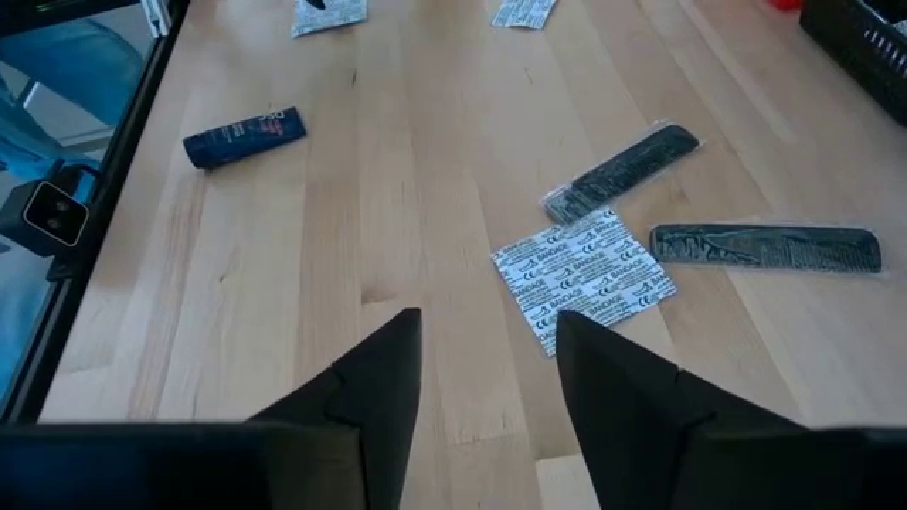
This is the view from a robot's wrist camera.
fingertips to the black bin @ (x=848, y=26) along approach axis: 27.4 cm
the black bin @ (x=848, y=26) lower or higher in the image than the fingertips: Higher
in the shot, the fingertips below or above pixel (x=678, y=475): Above
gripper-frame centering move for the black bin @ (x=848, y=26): Right by 27.8 cm, up by 9.3 cm
